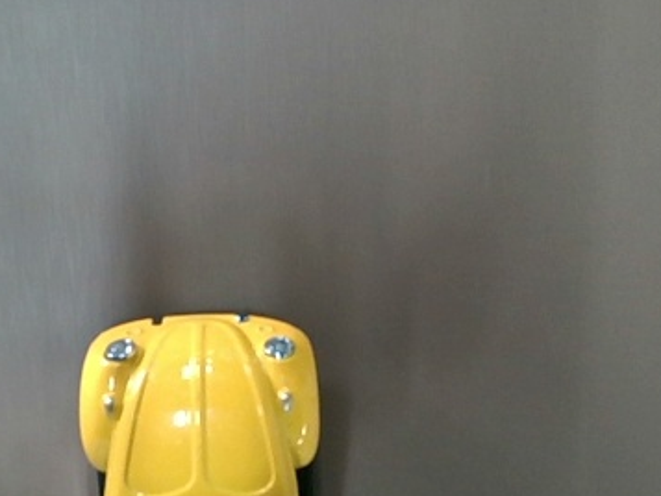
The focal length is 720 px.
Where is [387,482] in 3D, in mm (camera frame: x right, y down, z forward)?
(13, 53, 162)

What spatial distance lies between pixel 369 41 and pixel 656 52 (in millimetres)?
63

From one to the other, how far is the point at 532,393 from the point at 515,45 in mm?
76

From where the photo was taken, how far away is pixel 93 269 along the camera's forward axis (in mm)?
146

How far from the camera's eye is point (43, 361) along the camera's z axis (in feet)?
0.478

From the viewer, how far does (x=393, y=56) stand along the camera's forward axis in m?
0.154

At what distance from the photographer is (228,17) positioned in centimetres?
14.7

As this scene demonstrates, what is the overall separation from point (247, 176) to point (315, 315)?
0.033 meters

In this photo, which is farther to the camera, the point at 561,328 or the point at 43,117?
the point at 561,328

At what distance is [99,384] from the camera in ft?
0.426

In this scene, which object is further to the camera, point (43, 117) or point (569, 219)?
point (569, 219)

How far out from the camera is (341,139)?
0.153m

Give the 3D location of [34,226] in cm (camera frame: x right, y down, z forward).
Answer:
(-6.1, -0.4, 14.3)

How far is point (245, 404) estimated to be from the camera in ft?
0.420

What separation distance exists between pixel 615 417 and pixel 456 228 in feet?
0.192

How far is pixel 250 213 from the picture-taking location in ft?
0.496

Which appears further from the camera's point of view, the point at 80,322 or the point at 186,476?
the point at 80,322

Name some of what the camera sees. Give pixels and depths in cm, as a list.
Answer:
- yellow beetle car [197, 478]: 12.1 cm
